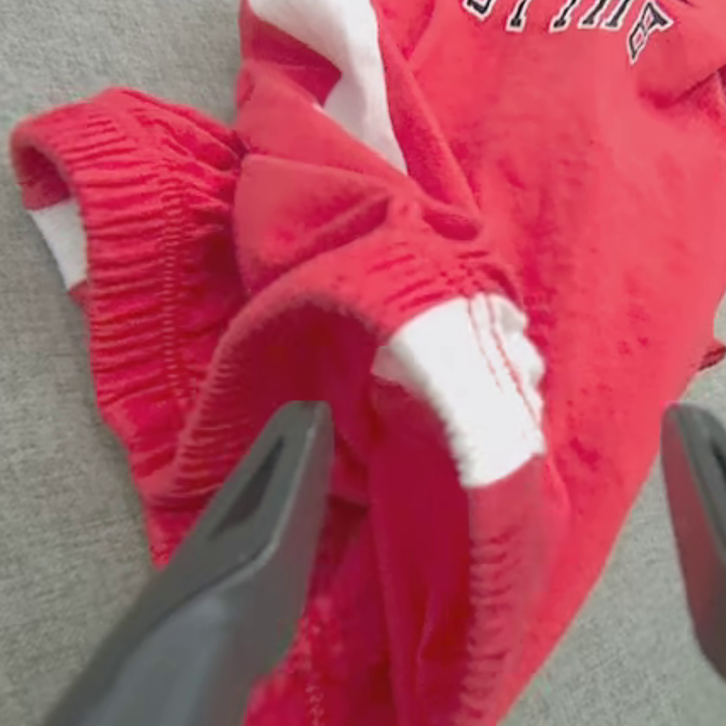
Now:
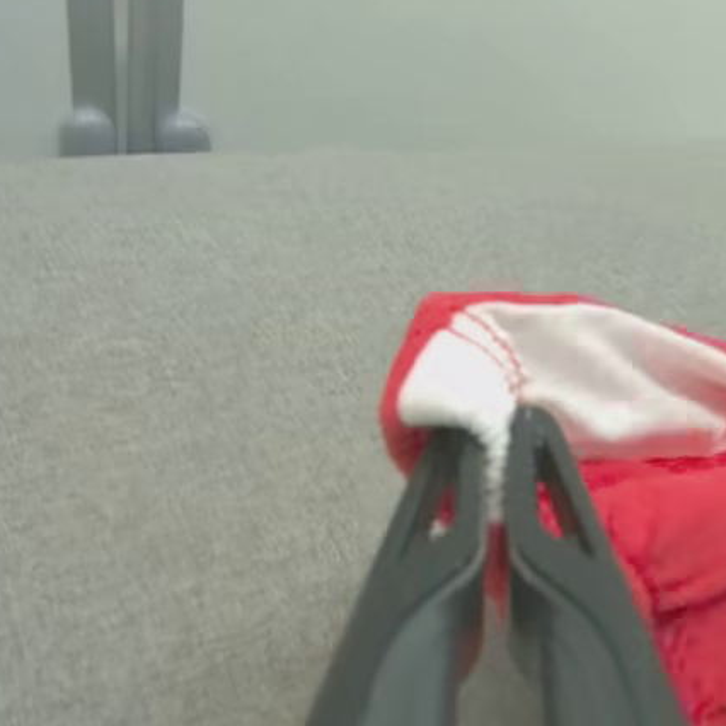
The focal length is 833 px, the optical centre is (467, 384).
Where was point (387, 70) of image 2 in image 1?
out of view
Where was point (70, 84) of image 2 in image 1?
out of view
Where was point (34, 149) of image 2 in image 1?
out of view
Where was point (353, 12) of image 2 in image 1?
out of view
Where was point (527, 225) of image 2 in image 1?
out of view
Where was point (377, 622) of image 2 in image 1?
on the gripper
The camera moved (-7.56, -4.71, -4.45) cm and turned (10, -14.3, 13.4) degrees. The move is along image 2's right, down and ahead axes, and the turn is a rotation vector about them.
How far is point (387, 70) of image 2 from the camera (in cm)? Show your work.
Same point in image 1: out of view, so can't triangulate
Estimated depth: about 74.5 cm
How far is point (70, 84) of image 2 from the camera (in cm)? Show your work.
Same point in image 1: out of view, so can't triangulate
Estimated depth: about 62.4 cm
